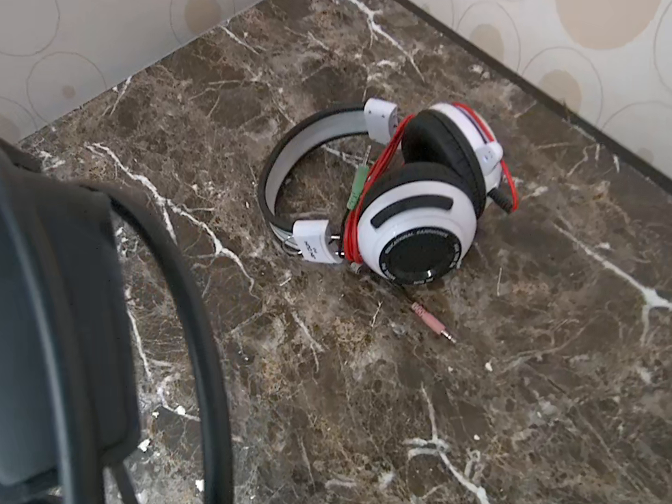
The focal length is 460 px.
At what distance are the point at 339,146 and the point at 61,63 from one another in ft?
1.349

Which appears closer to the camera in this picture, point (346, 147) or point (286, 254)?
point (286, 254)

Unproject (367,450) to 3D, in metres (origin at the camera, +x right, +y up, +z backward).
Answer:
(0.025, -0.148, -0.350)

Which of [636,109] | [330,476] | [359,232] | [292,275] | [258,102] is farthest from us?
[258,102]

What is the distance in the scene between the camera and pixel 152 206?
510mm

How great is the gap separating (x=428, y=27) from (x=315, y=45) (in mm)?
144

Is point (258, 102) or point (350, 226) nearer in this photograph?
point (350, 226)

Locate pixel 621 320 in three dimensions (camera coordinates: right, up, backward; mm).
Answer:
(236, -55, -387)

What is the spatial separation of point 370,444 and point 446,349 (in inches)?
3.93

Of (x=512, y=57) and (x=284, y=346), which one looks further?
(x=512, y=57)

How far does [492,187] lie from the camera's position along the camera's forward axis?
39.5 centimetres

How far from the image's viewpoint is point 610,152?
48.0 centimetres

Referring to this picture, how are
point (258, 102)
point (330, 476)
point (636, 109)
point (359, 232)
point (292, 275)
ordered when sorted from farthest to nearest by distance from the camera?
point (258, 102), point (636, 109), point (292, 275), point (359, 232), point (330, 476)

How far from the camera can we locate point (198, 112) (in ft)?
1.914

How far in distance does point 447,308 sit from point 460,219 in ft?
0.273

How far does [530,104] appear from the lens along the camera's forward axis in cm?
52.6

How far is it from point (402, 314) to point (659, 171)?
30.6 centimetres

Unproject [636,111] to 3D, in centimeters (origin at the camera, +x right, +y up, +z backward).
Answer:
(29.6, 12.6, -48.7)

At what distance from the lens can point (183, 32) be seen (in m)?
0.719

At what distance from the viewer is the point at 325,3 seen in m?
0.670

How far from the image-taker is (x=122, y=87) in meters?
0.629

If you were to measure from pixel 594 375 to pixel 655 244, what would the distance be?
0.135 metres

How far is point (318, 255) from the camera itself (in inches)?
16.55
